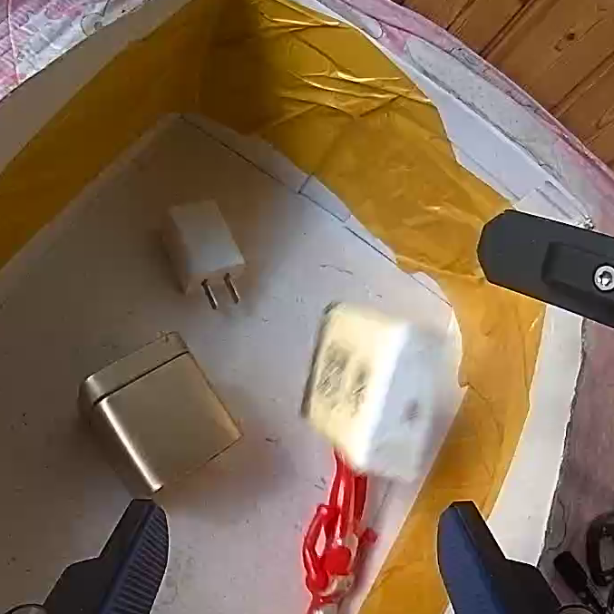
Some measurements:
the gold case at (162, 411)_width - 4.9 cm.
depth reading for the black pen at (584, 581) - 31.8 cm.
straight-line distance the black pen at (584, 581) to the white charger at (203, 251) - 31.6 cm.
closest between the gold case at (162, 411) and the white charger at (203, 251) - The gold case.
